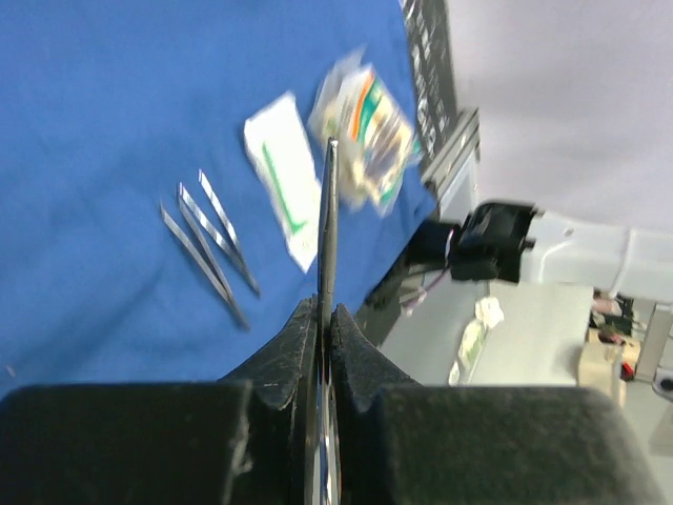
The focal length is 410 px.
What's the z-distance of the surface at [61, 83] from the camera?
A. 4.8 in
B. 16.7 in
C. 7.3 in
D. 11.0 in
C
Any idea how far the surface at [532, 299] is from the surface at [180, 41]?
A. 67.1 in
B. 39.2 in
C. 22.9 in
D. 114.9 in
D
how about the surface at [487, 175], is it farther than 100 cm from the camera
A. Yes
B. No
B
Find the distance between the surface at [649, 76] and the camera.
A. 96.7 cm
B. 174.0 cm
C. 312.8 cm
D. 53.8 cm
D
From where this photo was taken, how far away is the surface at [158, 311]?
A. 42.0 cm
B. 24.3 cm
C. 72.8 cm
B
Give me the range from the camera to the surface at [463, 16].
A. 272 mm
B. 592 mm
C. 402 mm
B
